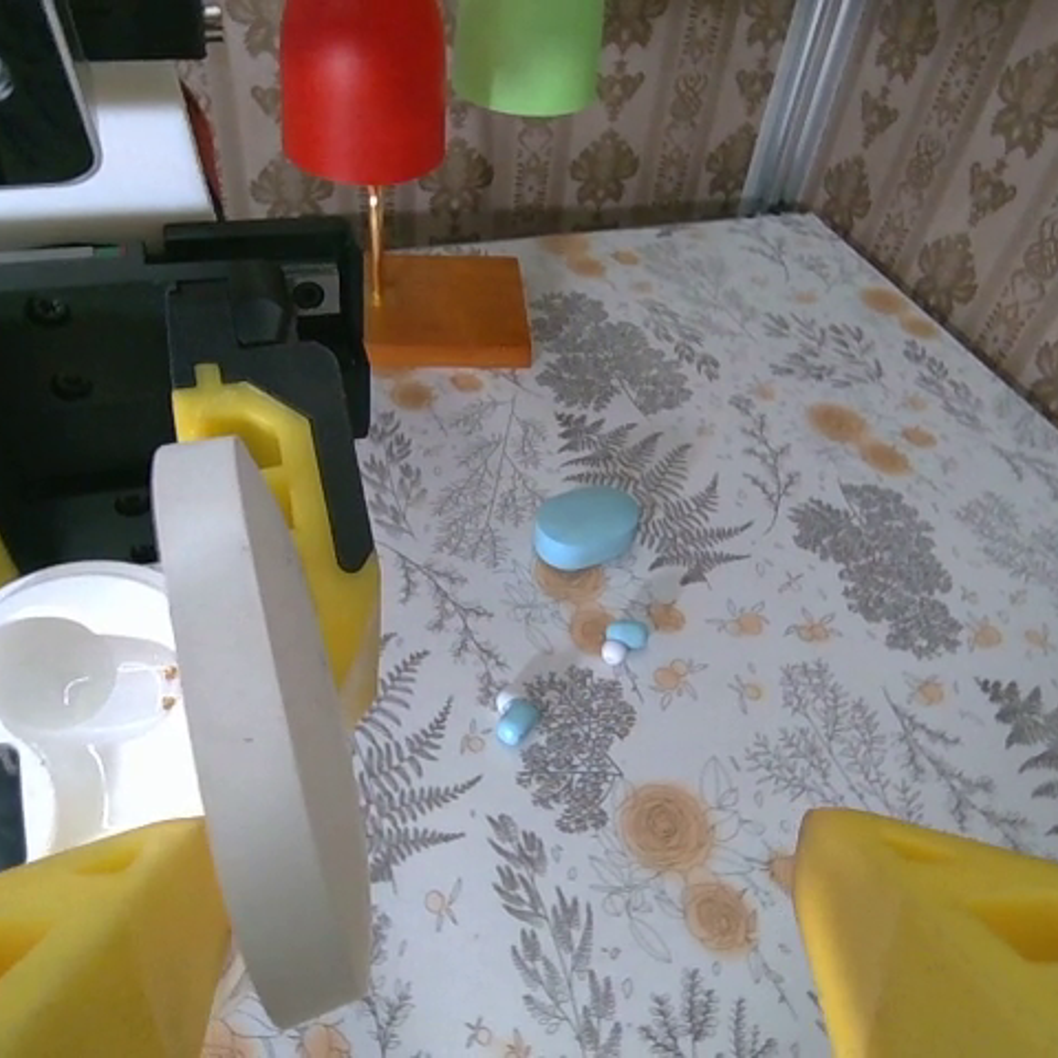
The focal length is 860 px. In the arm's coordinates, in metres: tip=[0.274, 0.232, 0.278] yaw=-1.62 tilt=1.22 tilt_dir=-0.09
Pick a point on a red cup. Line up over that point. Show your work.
Red cup: at (366, 84)
Spot straight below the gripper: below the picture
Error right in the picture ≈ -0.053 m
Error up in the picture ≈ 0.375 m
Picture right, in the arm's axes = (cos(yaw), sin(yaw)) = (cos(-1.62), sin(-1.62)) = (-0.049, -0.999)
Picture up, in the arm's axes = (-sin(yaw), cos(yaw)) = (0.999, -0.049)
Move = error right × picture right + error up × picture up = -0.053 × (-0.049, -0.999) + 0.375 × (0.999, -0.049) = (0.377, 0.035) m
New position = tip + move = (0.274, 0.232) + (0.377, 0.035) = (0.651, 0.267) m
Distance to move = √(0.377² + 0.035²) = 0.379 m
Lined up before the move (within 0.02 m)? 0.379 ≥ 0.02, so no
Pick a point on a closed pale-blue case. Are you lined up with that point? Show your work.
Closed pale-blue case: at (585, 527)
Spot straight below the gripper: below the picture
Error right in the picture ≈ 0.068 m
Error up in the picture ≈ 0.284 m
Picture right, in the arm's axes = (cos(yaw), sin(yaw)) = (cos(-1.62), sin(-1.62)) = (-0.049, -0.999)
Picture up, in the arm's axes = (-sin(yaw), cos(yaw)) = (0.999, -0.049)
Move = error right × picture right + error up × picture up = 0.068 × (-0.049, -0.999) + 0.284 × (0.999, -0.049) = (0.280, -0.082) m
New position = tip + move = (0.274, 0.232) + (0.280, -0.082) = (0.554, 0.150) m
Distance to move = √(0.280² + (-0.082)²) = 0.292 m
Lined up (within 0.02 m)? 0.292 ≥ 0.02, so no
